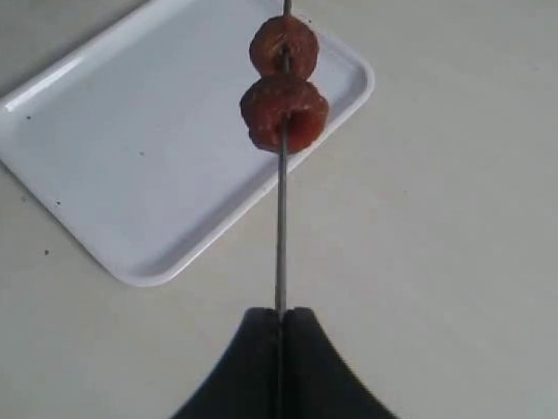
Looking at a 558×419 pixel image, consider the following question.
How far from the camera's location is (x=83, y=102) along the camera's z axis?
0.398 meters

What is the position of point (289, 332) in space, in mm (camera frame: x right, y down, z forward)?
(2, 25, 103)

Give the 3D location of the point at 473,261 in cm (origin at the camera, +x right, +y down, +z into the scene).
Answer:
(13.8, 3.7, 36.5)

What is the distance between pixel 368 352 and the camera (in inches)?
13.16

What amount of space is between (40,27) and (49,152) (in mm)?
122

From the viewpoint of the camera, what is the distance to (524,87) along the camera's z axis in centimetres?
43.2

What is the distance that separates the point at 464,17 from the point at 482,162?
0.149 metres

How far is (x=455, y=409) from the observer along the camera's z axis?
32.4cm

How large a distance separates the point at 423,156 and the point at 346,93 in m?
0.080

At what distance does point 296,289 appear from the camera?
34.7 cm

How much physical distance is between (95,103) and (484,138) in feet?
1.007

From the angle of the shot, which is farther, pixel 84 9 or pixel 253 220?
pixel 84 9

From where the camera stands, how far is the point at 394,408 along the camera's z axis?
1.055 feet

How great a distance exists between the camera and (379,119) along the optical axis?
1.343 feet

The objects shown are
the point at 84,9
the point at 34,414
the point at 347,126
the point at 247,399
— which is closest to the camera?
the point at 247,399

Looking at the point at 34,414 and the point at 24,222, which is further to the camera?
the point at 24,222

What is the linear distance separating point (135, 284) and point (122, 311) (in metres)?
0.019

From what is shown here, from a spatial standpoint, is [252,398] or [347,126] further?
[347,126]

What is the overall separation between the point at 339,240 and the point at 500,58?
225 millimetres

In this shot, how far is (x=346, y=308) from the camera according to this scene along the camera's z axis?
1.132 ft

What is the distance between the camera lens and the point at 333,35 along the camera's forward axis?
431mm

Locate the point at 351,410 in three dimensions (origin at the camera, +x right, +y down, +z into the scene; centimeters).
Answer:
(1.1, 3.0, 7.6)

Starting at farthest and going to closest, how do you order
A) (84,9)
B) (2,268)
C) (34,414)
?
(84,9) > (2,268) > (34,414)
